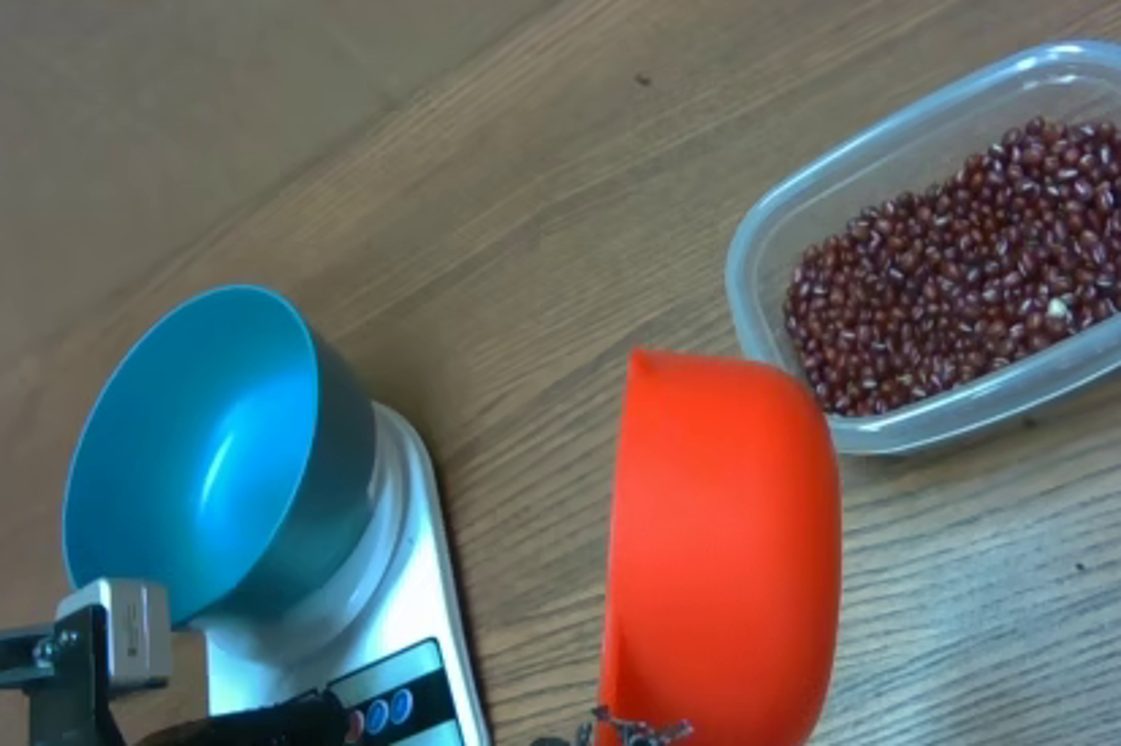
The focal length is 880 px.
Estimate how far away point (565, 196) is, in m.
0.485
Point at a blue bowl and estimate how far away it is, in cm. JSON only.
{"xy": [221, 473], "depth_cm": 47.0}
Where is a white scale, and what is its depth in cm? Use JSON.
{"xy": [370, 641], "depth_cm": 41.6}
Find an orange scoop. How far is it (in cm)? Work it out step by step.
Position in the image: (720, 614)
Opposite edges: (609, 561), (839, 577)
Size in pixels = √((839 - 609)² + (577 - 561)²) = 231 px
Physical size ≈ 2.8 cm
Distance = focal length × physical size / size in pixels = 880 × 2.8 / 231 = 10.7 cm
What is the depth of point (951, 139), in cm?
32.4
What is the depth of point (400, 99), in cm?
57.8
